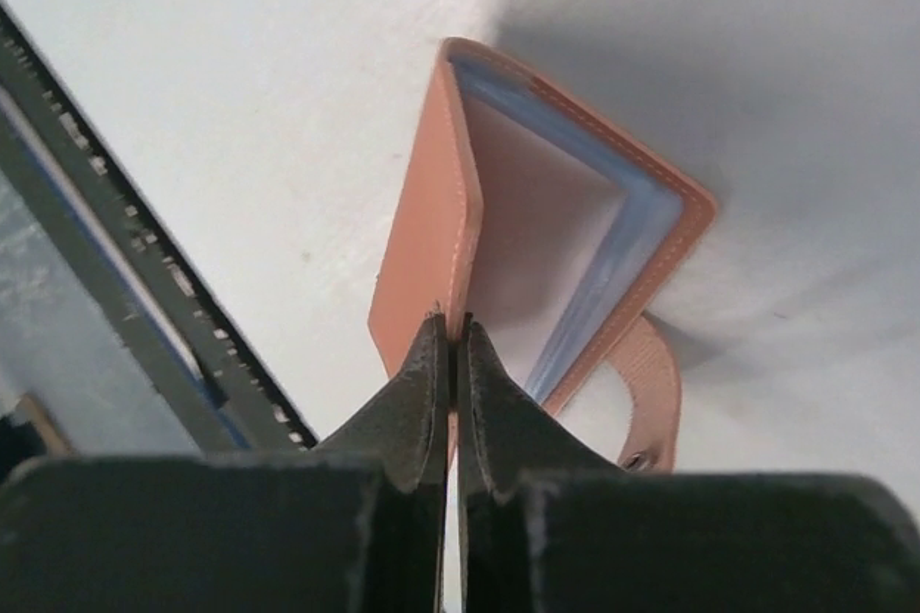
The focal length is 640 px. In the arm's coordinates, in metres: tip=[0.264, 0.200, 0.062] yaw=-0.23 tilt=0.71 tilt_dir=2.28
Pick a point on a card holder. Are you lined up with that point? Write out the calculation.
Card holder: at (553, 221)
Spot straight below the gripper: (537, 263)
Error right in the picture ≈ 0.002 m
Error up in the picture ≈ 0.013 m
Picture right, in the arm's axes = (cos(yaw), sin(yaw)) = (cos(-0.23), sin(-0.23)) = (0.974, -0.228)
Picture up, in the arm's axes = (-sin(yaw), cos(yaw)) = (0.228, 0.974)
Move = error right * picture right + error up * picture up = 0.002 * (0.974, -0.228) + 0.013 * (0.228, 0.974) = (0.005, 0.012) m
New position = tip + move = (0.264, 0.200) + (0.005, 0.012) = (0.269, 0.212) m
Length of the move = sqrt(0.005^2 + 0.012^2) = 0.013 m
Lined up (within 0.02 m)? 0.013 < 0.02, so yes
